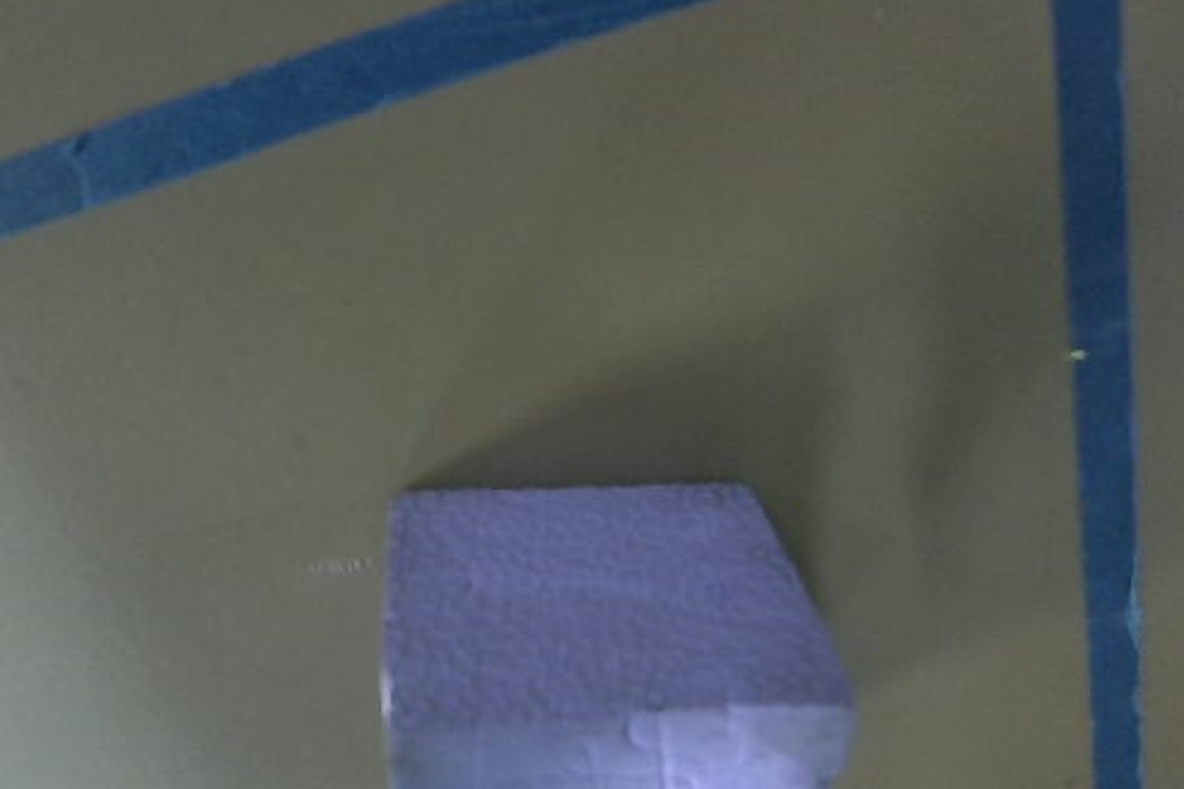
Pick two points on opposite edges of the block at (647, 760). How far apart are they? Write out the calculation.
Physical size ≈ 5.6 cm
Opposite edges: (391, 776), (846, 748)
Size in the image = √((846 - 391)² + (776 - 748)²) = 456 px
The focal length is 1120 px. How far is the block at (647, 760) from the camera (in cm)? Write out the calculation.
Depth = focal length · physical size / size in the image = 1120 · 5.6 / 456 = 13.8 cm
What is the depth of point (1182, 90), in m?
0.165
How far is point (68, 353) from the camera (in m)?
0.172
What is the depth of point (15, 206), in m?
0.161
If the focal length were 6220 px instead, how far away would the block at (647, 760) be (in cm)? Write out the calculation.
Depth = focal length · physical size / size in the image = 6220 · 5.6 / 456 = 76.4 cm
